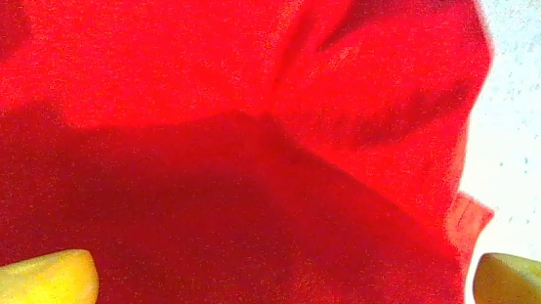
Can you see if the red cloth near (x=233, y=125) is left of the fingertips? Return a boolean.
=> true
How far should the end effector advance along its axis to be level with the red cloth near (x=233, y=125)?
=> Approximately 3.2 in.
